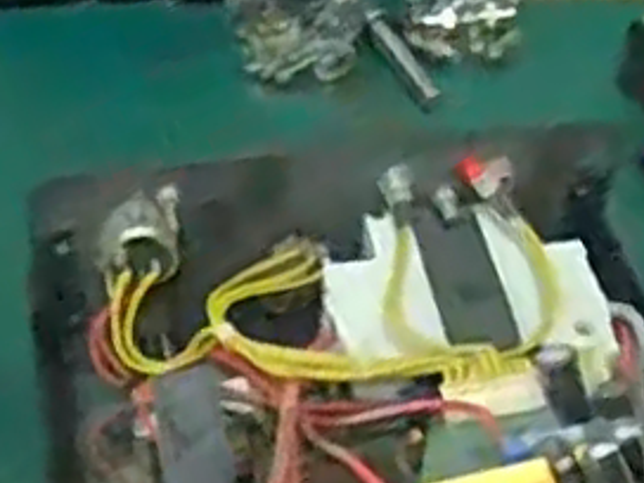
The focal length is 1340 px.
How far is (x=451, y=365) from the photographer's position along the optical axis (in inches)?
13.34

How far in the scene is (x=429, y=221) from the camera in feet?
1.29

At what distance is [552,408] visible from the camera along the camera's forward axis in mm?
322

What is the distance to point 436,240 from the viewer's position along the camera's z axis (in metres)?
0.39

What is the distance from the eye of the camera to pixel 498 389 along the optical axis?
1.085ft

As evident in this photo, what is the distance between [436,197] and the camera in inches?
15.55

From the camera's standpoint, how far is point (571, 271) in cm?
38.4

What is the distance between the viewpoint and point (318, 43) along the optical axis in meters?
0.61

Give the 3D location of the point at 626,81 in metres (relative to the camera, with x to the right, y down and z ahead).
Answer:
(0.145, -0.076, 0.642)

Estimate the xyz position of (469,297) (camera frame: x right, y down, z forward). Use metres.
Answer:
(0.041, 0.016, 0.377)

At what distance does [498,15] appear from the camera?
63.5 cm

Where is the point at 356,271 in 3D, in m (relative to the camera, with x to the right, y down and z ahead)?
(0.010, 0.009, 0.388)
